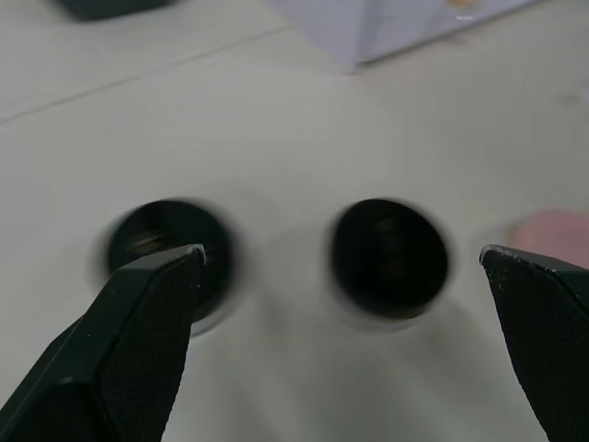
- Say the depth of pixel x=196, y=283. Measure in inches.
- Approx. 3.8 in
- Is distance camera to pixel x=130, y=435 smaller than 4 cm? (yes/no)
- No
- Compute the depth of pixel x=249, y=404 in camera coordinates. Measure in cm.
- Approx. 14.3 cm
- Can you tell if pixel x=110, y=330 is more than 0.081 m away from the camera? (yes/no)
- No
